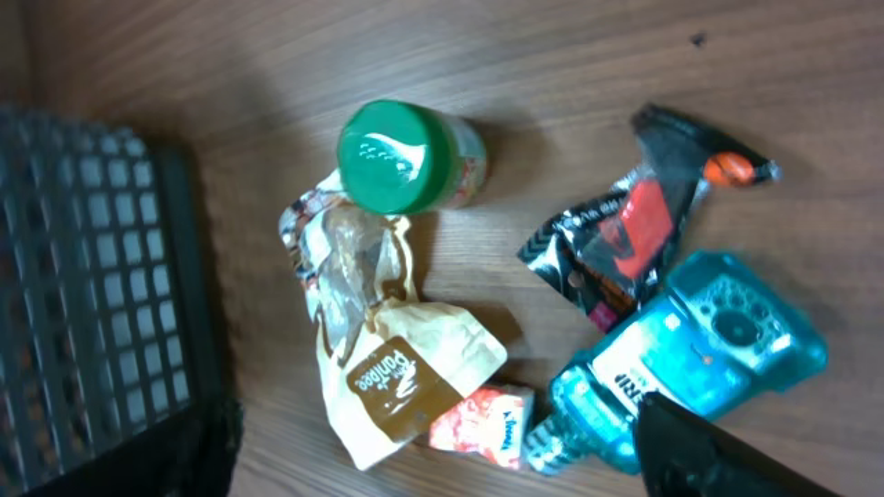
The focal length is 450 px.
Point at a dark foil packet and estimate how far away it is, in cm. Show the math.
Location: (600, 250)
Edges: (573, 302), (718, 132)
Size in the image = √((718 - 573)² + (302 - 132)²) = 223 px
Physical size ≈ 12.2 cm
Depth = focal length · physical size / size in the image = 450 · 12.2 / 223 = 24.6 cm
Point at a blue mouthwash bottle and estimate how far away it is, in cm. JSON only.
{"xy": [716, 344], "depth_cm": 22.7}
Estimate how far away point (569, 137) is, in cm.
28.6
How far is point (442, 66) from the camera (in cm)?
32.2
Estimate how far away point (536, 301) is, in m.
0.310
